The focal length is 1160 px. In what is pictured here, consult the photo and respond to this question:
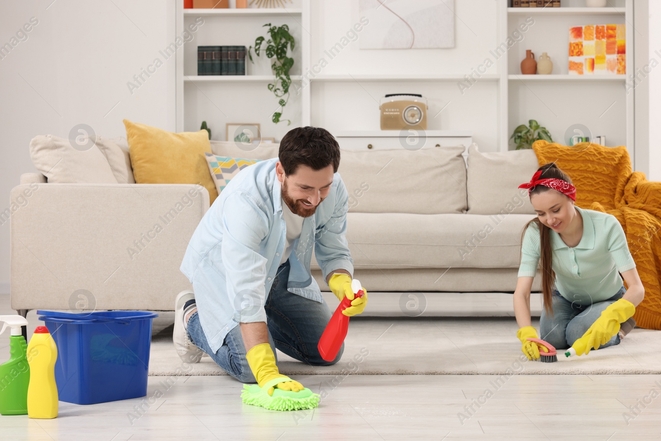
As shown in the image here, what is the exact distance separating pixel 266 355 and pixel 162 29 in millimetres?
5759

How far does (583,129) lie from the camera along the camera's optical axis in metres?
8.37

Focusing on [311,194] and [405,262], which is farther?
[405,262]

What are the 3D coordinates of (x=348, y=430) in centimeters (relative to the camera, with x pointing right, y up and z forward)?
(4, -42, 229)

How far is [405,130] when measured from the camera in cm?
805

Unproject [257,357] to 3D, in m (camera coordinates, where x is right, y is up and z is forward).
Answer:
(-0.17, -0.31, 2.64)

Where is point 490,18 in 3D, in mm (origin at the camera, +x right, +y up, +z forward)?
(1152, 1447, 8320)

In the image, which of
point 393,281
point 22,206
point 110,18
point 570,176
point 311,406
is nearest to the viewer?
point 311,406

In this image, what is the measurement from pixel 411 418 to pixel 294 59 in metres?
6.17

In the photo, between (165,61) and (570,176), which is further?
(165,61)

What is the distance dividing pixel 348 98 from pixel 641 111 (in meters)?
2.07

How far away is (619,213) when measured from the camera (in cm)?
504

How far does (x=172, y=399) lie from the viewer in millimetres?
2773

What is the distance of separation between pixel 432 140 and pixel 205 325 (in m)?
5.11

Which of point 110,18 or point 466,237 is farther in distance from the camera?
point 110,18

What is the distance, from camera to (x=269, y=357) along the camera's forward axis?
105 inches

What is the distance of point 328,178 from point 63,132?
5.49m

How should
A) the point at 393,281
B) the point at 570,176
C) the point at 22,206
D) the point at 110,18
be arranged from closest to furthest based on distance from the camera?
the point at 22,206
the point at 393,281
the point at 570,176
the point at 110,18

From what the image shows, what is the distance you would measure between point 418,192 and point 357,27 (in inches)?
104

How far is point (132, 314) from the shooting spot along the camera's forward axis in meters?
2.90

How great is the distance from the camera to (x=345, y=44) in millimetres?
8367

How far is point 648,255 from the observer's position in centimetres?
465

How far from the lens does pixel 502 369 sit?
330cm
